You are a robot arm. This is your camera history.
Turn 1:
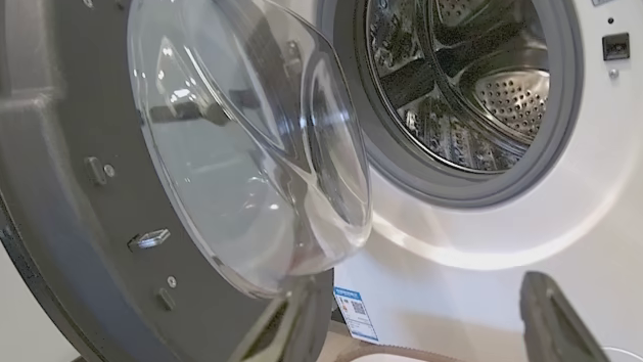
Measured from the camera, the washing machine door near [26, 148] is 0.27 meters away.
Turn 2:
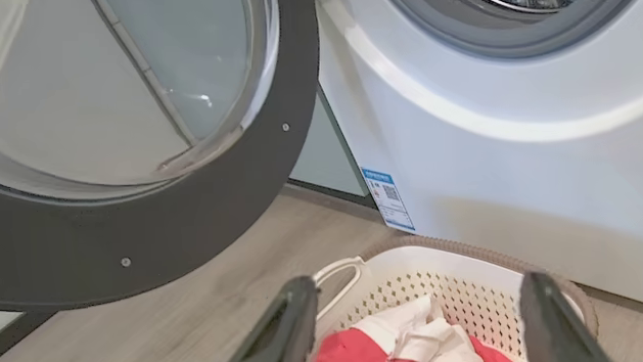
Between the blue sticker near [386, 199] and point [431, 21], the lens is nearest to point [431, 21].
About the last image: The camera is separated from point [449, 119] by 0.55 meters.
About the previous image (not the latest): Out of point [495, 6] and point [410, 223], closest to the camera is point [495, 6].
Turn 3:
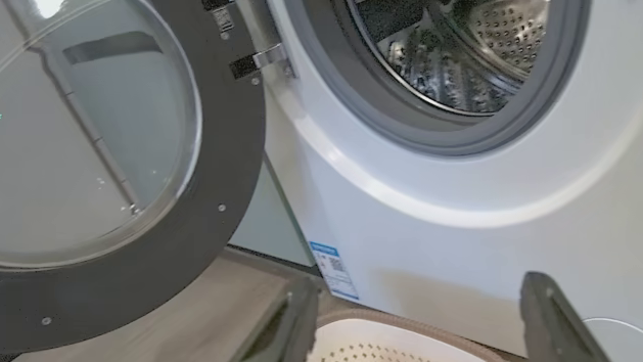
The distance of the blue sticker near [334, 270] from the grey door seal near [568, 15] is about 0.55 meters.
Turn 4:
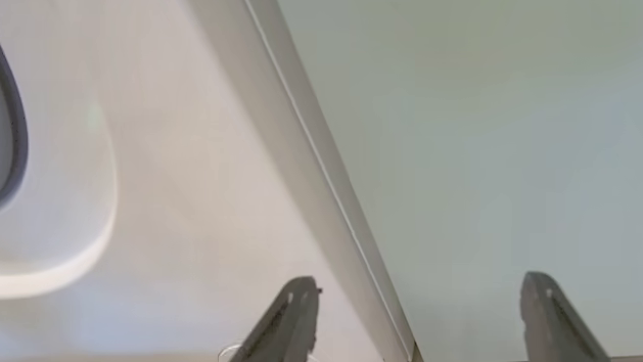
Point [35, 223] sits 0.43 meters from the camera.
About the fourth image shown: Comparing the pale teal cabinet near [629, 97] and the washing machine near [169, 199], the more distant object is the washing machine.
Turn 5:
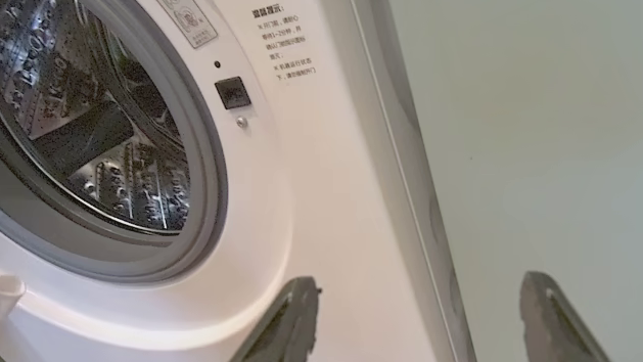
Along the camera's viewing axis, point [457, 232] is 0.38 meters out.
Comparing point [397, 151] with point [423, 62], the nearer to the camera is point [423, 62].
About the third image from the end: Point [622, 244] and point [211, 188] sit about 0.44 meters from each other.
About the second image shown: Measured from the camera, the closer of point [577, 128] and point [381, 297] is point [577, 128].
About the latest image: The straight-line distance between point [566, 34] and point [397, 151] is 0.14 meters.
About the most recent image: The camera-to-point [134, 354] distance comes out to 0.61 meters.
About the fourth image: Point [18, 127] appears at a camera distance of 0.36 meters.
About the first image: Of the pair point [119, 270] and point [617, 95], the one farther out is point [617, 95].
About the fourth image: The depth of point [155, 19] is 0.25 meters.
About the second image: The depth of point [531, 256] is 0.59 meters.
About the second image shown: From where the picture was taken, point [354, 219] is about 0.93 meters away.
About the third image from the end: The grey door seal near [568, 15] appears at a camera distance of 0.36 meters.
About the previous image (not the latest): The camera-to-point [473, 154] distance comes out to 0.27 meters.
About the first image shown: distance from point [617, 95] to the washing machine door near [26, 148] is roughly 0.44 meters
